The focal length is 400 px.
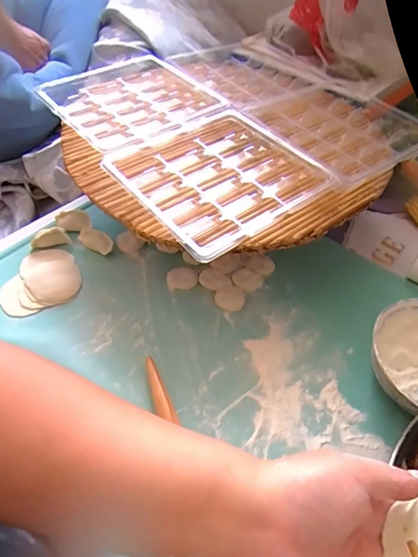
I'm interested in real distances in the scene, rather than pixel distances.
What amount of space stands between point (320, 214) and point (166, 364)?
0.248 metres

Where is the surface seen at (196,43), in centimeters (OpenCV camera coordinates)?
(-2.5, -46.0, 77.8)

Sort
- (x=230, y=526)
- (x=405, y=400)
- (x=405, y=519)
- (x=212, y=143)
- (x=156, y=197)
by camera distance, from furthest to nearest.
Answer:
(x=212, y=143)
(x=156, y=197)
(x=405, y=400)
(x=405, y=519)
(x=230, y=526)

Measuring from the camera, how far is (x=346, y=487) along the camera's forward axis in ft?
0.672

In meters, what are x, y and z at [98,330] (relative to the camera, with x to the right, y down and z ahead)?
(-0.134, 0.064, 0.482)

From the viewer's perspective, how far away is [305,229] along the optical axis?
444 mm

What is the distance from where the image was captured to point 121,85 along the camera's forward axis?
23.79 inches

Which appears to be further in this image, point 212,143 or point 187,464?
point 212,143

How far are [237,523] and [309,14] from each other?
2.712ft

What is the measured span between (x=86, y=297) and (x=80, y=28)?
0.543 m

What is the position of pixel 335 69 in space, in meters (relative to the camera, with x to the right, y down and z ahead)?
(0.219, -0.360, 0.685)

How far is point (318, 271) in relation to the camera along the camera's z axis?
579mm

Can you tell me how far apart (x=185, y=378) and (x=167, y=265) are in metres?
0.171

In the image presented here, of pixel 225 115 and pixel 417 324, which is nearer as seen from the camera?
pixel 417 324

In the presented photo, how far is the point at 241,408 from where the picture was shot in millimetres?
431

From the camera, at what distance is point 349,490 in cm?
20.5

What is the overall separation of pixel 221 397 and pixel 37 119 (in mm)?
565

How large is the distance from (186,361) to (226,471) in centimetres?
25.1

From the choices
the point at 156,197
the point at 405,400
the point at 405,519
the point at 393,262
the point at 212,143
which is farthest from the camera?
the point at 393,262

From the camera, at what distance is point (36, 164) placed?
66.7cm

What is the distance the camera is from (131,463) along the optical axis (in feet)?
0.662

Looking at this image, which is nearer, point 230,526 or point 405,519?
point 230,526

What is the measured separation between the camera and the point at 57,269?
0.532m
